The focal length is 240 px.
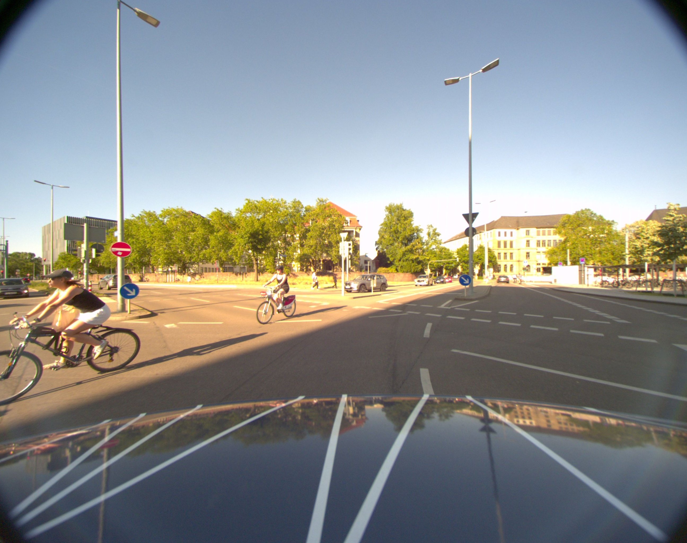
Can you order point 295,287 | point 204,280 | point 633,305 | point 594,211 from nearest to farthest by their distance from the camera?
point 633,305 < point 295,287 < point 204,280 < point 594,211

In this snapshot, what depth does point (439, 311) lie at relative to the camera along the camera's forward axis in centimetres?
961

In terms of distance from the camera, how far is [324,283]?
34.5 meters

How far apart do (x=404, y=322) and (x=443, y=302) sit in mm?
5750

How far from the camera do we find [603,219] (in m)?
66.8

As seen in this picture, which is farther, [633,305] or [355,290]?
[355,290]

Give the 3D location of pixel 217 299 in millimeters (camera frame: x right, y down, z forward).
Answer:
(-8236, 1602, 15548)

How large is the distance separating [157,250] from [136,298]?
202 ft

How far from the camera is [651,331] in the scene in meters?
6.35

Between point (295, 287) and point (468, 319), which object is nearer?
point (468, 319)

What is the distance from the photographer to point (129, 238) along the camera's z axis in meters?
60.6

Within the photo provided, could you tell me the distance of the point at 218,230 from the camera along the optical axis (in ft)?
184

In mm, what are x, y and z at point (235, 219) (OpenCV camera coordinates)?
(-25524, -12794, 56350)

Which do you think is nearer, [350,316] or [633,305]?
[350,316]

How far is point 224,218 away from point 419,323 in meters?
54.7

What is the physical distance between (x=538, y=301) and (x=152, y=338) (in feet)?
55.4

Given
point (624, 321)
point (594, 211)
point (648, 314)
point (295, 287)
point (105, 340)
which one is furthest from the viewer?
point (594, 211)

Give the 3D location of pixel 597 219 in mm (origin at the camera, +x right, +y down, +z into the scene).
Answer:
(71394, -15581, 68289)

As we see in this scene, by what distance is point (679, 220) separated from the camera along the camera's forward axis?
609 inches

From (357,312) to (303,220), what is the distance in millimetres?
44481

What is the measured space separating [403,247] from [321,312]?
63.6 m

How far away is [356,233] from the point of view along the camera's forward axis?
216ft

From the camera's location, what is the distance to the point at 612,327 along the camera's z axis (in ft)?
22.2
